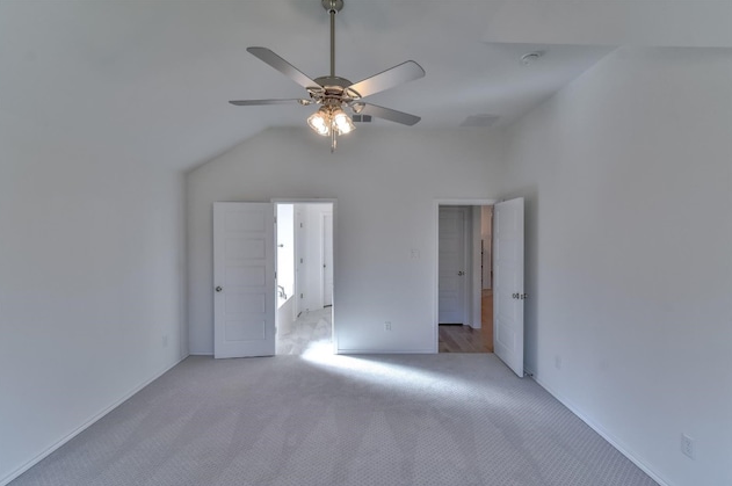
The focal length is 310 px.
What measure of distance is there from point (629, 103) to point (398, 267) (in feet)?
8.73

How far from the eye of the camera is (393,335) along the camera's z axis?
13.2 ft

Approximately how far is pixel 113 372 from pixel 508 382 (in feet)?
12.3

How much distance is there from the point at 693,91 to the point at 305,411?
343 cm

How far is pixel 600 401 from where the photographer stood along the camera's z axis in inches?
94.8

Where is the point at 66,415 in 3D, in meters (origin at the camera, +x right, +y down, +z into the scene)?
(-2.22, 1.28, 2.31)

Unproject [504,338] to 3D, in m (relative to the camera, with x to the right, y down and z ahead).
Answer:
(1.63, 1.13, 3.70)

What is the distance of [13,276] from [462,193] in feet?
13.6

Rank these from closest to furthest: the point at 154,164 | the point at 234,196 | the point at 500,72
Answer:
the point at 500,72, the point at 154,164, the point at 234,196

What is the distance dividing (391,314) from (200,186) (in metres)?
2.93

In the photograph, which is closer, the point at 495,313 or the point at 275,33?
the point at 275,33

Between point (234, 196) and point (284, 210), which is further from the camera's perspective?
point (284, 210)

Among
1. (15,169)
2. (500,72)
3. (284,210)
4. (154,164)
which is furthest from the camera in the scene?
(284,210)

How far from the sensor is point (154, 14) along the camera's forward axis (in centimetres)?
177

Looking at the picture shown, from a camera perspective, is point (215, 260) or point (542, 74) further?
point (215, 260)

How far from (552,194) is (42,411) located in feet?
14.5

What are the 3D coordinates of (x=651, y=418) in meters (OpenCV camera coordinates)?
(1.81, 1.11, 1.99)

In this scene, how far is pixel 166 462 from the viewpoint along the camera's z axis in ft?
6.90

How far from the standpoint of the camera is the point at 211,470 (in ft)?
6.66

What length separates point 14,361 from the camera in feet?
6.47

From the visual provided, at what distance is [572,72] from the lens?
257 cm

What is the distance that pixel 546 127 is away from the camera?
3096 mm

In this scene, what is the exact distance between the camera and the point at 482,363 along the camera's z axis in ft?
12.1
